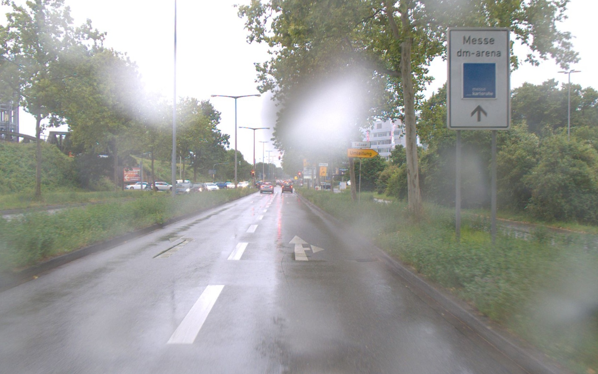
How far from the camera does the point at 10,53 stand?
30.3 meters

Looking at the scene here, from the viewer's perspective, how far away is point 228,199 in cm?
4280

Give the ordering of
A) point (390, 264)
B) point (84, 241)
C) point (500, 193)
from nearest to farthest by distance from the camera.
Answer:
point (390, 264)
point (84, 241)
point (500, 193)

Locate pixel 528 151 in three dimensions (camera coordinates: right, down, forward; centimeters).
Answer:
(1029, -150, 2576)

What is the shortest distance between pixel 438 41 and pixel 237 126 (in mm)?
51470

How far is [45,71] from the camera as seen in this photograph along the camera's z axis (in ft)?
97.7

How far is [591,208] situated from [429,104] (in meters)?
14.6

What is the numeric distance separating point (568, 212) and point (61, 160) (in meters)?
67.6

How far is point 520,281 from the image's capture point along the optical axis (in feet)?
19.9

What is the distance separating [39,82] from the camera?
29.2m

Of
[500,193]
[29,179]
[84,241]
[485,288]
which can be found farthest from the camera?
[29,179]

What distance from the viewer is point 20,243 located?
30.6ft

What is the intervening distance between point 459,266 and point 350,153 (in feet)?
50.5

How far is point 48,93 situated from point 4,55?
12.7 feet

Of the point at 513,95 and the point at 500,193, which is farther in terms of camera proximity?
the point at 500,193

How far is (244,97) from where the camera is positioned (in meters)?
60.6

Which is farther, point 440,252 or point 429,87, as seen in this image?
point 429,87

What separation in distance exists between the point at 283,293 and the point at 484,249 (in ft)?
8.92

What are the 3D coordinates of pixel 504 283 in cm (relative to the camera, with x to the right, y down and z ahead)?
(212, 95, 595)

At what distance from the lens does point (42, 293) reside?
9369 millimetres

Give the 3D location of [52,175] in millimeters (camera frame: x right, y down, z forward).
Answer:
(-29035, -1230, 67298)

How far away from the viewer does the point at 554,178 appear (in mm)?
21974

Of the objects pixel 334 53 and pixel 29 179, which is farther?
pixel 29 179
